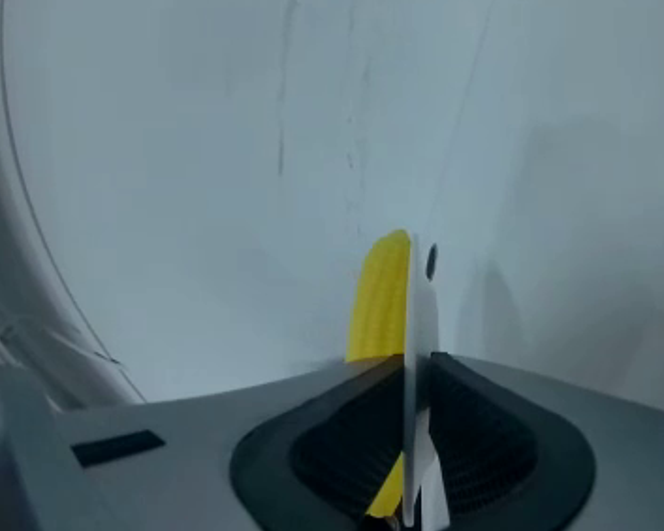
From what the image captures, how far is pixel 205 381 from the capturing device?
1.324 m

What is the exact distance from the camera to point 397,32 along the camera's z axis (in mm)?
345

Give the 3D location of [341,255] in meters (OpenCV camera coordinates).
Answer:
(0.021, -0.023, 0.659)

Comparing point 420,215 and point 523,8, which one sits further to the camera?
point 420,215

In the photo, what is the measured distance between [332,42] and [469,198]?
337mm

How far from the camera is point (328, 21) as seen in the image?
0.362m

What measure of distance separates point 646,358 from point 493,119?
28.7cm

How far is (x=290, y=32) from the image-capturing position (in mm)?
388

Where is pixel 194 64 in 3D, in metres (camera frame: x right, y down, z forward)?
(-0.283, -0.356, 0.462)

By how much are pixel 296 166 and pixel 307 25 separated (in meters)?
0.255

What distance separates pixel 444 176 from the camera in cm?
46.5

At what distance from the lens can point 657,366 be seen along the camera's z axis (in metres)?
0.063

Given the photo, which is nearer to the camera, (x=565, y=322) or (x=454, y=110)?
(x=565, y=322)

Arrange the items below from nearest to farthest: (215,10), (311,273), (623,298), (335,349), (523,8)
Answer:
1. (623,298)
2. (523,8)
3. (215,10)
4. (311,273)
5. (335,349)

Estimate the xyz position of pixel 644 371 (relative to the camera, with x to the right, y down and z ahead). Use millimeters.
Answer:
(118, 51, 69)

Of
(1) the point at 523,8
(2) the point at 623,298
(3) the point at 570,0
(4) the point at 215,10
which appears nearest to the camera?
(2) the point at 623,298

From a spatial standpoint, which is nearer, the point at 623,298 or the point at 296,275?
the point at 623,298

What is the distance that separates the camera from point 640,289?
73 mm

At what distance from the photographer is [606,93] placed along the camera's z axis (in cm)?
8.6

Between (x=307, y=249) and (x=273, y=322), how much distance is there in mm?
321

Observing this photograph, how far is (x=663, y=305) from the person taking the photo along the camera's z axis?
6.2cm

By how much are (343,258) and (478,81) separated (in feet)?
1.519

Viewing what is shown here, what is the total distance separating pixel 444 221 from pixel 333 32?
36.0 cm
